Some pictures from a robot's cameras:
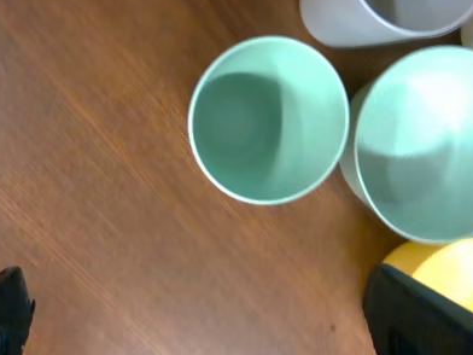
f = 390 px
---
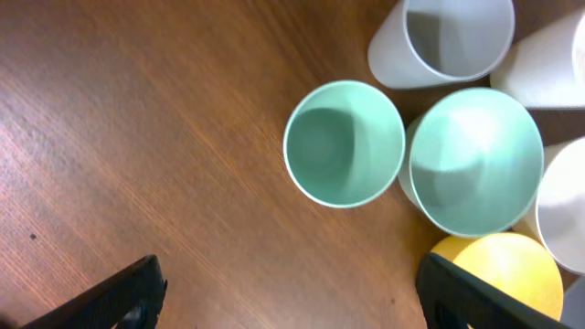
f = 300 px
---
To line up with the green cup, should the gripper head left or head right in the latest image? right
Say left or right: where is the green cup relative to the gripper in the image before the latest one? right
